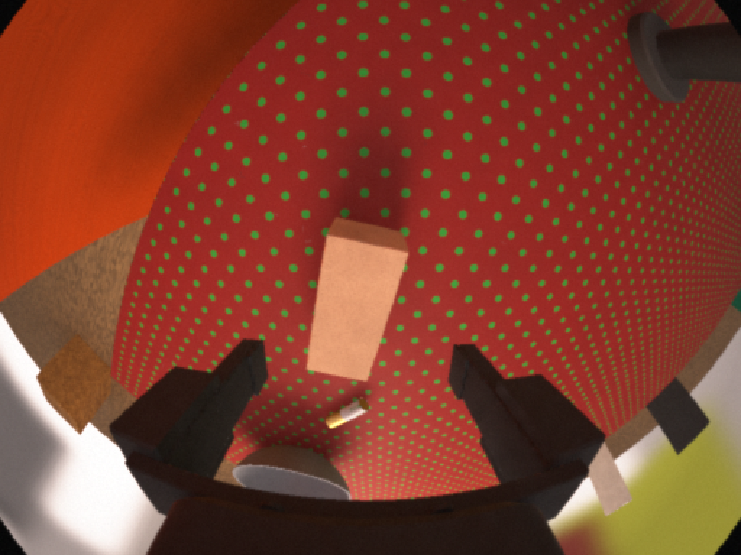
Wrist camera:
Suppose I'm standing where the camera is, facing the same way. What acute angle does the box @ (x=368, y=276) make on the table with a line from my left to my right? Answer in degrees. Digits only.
77
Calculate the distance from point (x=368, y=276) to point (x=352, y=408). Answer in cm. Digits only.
16
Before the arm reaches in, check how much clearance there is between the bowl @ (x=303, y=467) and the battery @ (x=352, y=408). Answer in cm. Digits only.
6
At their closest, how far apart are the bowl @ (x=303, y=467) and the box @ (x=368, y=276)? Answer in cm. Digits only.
16
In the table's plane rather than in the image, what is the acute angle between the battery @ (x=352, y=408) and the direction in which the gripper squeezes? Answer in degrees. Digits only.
45
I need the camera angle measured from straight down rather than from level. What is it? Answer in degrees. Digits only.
26
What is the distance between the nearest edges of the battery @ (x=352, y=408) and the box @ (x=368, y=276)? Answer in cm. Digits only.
6
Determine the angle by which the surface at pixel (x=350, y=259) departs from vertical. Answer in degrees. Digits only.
90
